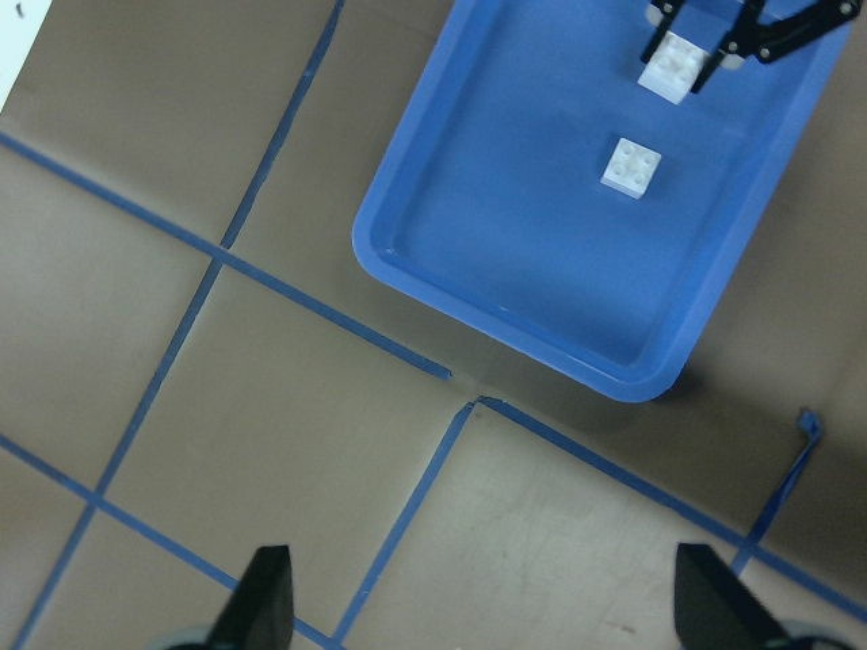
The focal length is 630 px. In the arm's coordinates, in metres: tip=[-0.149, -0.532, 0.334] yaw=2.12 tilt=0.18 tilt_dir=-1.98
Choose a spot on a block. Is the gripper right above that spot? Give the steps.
Block: at (633, 163)
Going straight down, the gripper lands at: (502, 414)
Gap right in the image ≈ 0.102 m
Gap up in the image ≈ 0.187 m
Image right, in the arm's axes = (cos(yaw), sin(yaw)) = (cos(2.12), sin(2.12)) = (-0.522, 0.853)
Image up, in the arm's axes = (-sin(yaw), cos(yaw)) = (-0.853, -0.522)
Move = gap right × image right + gap up × image up = 0.102 × (-0.522, 0.853) + 0.187 × (-0.853, -0.522) = (-0.213, -0.011) m
Goal = tip + move = (-0.149, -0.532) + (-0.213, -0.011) = (-0.362, -0.543) m
Distance to move = √((-0.213)² + (-0.011)²) = 0.213 m
Lined up (within 0.02 m)? 0.213 ≥ 0.02, so no
